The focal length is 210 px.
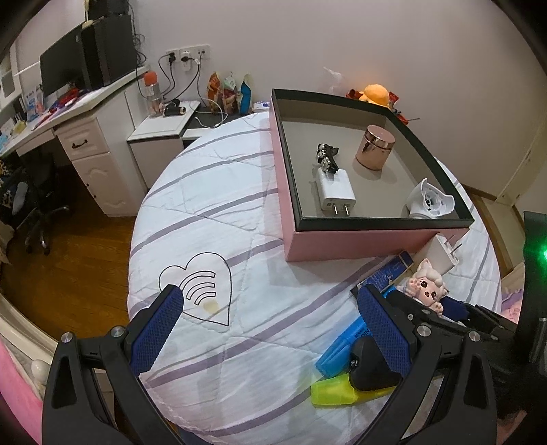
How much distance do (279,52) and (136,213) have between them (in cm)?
118.2

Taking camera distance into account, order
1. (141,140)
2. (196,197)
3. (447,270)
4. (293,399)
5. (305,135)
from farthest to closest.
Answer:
(141,140) > (305,135) > (196,197) > (447,270) > (293,399)

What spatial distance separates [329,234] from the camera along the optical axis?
15.9 cm

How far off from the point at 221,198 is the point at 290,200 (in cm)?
8.8

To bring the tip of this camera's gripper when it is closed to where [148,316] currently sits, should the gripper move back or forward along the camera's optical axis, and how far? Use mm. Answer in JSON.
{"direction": "back", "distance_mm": 56}

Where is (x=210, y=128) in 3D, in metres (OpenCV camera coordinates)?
(-0.275, -0.462, 0.902)

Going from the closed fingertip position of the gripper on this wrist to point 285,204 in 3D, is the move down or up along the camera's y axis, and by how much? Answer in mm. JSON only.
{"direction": "up", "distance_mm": 54}

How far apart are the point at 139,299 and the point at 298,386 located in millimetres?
152

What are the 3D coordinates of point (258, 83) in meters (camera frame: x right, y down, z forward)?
(-0.057, -0.775, 0.966)

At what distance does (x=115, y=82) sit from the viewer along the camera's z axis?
1.975 feet

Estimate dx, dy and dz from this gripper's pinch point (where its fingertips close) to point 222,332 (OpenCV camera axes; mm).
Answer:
(-36, 49, 16)

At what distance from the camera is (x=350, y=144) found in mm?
314

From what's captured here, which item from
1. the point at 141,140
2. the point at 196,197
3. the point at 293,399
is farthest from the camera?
the point at 141,140

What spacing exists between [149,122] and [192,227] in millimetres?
1034

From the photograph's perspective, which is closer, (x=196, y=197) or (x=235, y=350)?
(x=235, y=350)

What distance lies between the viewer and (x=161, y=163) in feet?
3.122

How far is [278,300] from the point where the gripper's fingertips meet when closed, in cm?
4.6

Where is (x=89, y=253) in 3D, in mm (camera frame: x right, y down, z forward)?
(-1057, 164, 903)

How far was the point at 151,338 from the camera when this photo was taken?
70mm

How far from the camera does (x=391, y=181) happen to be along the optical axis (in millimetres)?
269

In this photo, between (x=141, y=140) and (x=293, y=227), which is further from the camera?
(x=141, y=140)

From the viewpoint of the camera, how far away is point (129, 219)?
3.473ft

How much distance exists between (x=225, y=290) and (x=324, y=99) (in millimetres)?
349

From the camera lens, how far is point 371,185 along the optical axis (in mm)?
258

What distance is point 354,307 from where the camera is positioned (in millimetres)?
166

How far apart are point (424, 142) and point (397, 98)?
49.7cm

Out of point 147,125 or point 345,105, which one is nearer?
point 345,105
